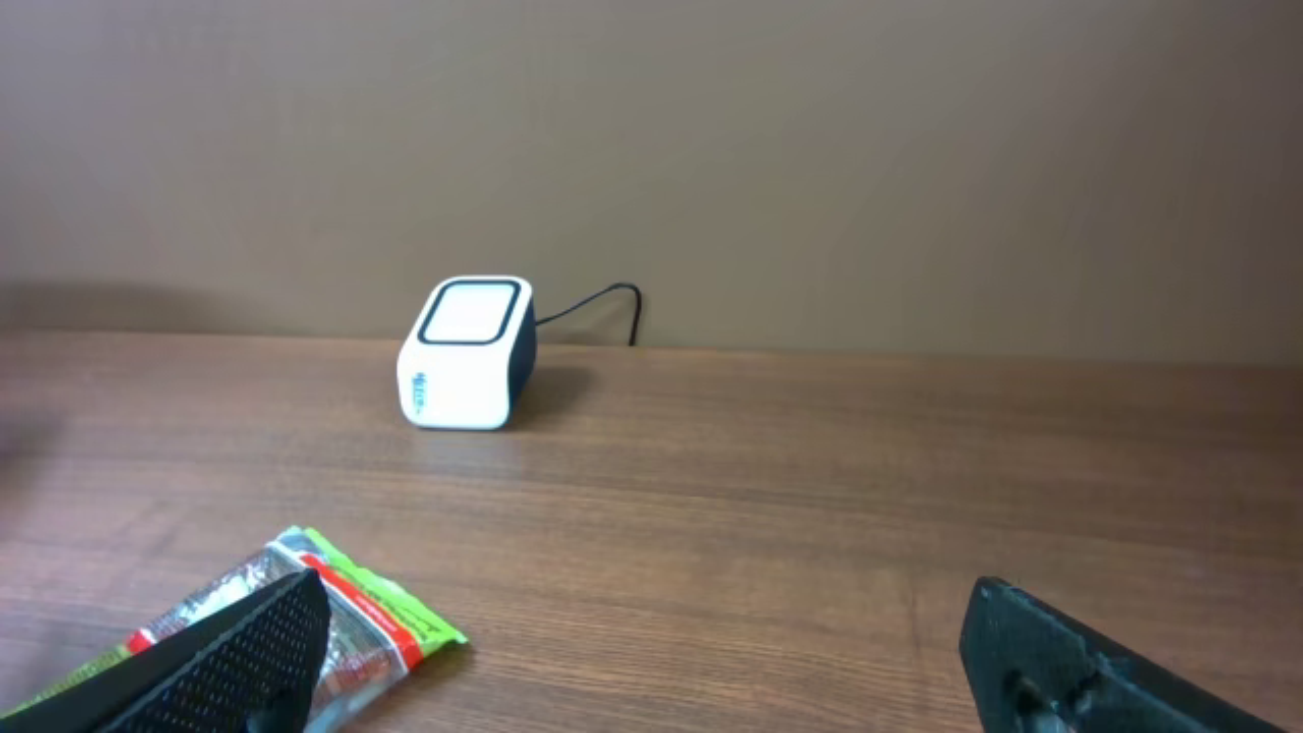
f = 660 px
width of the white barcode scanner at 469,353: 10.5 centimeters
